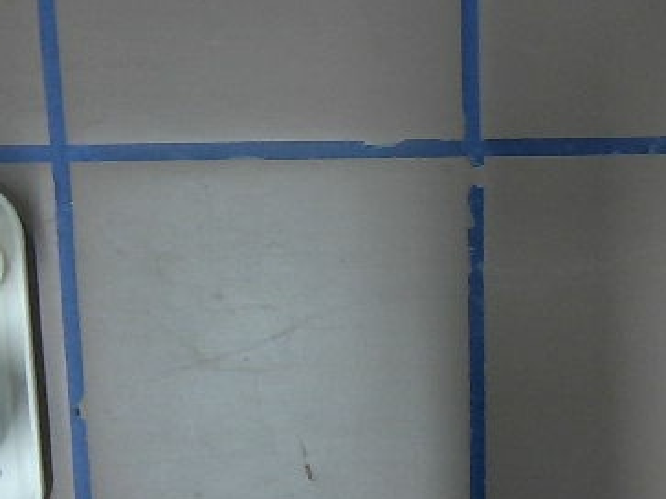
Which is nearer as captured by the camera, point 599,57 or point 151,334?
point 599,57

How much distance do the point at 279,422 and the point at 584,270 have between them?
204 millimetres

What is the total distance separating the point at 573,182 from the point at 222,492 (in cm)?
28.2

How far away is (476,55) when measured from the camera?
1.581 ft

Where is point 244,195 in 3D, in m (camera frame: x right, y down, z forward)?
(-0.051, -0.031, 0.501)

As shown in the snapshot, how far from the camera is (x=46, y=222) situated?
511 mm

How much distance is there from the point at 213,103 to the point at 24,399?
8.29 inches

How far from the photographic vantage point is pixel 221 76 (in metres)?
0.493

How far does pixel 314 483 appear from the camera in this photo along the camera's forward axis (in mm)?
521

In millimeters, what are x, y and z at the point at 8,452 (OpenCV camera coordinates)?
(-196, 123, 527)

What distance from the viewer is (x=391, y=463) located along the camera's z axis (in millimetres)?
516

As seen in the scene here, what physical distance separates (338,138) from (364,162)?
0.066 feet

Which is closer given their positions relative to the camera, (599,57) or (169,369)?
(599,57)

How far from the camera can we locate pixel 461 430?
511 millimetres

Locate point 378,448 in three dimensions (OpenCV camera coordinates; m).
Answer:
(0.028, 0.121, 0.515)

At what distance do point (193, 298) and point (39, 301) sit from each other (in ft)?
0.301

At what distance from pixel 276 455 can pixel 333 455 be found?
0.114 ft

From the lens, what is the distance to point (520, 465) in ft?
1.676

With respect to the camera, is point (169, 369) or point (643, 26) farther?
point (169, 369)

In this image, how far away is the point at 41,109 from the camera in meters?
0.502

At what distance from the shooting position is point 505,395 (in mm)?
506
